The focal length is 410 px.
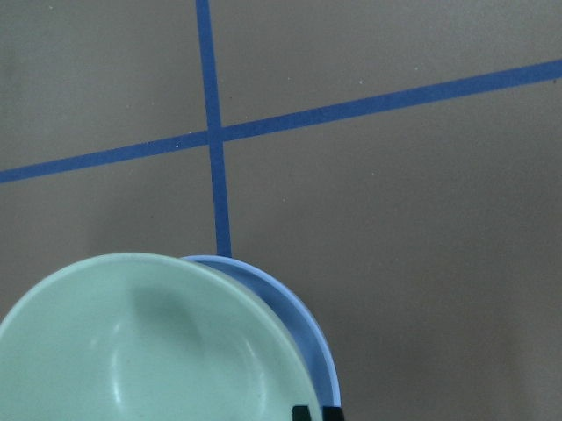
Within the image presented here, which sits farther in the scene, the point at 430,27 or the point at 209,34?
the point at 209,34

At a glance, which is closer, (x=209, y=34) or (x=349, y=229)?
(x=349, y=229)

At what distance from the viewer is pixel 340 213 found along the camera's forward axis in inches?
9.69

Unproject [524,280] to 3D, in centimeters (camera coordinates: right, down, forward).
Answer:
(13.0, 3.7, 21.6)

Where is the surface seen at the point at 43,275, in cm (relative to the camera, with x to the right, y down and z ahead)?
(-17.6, 4.9, 30.3)

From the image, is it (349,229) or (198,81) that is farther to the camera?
(198,81)

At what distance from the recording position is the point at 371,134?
0.245 meters

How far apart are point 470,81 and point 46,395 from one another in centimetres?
27.4

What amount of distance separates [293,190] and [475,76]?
0.123 metres

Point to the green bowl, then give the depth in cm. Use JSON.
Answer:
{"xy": [150, 350], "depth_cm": 20.1}

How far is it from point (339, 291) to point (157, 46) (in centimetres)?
21.4

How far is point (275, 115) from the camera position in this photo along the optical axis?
264 mm

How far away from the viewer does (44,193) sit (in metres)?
0.310

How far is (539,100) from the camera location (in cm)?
22.1

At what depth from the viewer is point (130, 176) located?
11.40 inches

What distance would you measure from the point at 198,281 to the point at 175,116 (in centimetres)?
14.1

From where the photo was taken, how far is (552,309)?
0.211 m

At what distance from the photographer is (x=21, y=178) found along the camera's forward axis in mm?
318
